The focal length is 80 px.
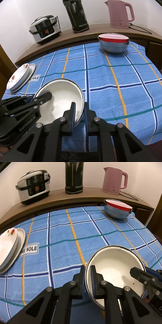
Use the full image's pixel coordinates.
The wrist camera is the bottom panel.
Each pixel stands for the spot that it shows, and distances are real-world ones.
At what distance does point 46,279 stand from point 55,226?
17.0 cm

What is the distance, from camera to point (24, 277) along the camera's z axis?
0.135m

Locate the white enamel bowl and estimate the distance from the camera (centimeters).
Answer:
(115, 269), 13.0 centimeters

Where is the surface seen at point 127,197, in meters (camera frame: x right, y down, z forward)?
(0.369, -0.387, 0.466)

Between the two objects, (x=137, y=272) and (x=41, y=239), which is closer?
(x=137, y=272)

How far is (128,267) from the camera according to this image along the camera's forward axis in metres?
0.120

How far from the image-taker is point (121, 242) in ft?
0.672

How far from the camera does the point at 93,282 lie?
7.6cm

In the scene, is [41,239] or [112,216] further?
[112,216]

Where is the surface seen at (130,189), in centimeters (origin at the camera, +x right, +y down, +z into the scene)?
(62.1, -71.5, 67.0)

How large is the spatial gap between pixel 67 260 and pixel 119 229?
20.2 centimetres

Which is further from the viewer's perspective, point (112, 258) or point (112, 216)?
point (112, 216)

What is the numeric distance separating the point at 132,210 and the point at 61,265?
0.632m

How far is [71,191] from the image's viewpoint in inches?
14.48

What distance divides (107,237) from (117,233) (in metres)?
0.048

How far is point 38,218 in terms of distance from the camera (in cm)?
28.9

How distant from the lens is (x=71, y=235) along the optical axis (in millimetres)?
221

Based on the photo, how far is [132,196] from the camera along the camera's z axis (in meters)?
0.536
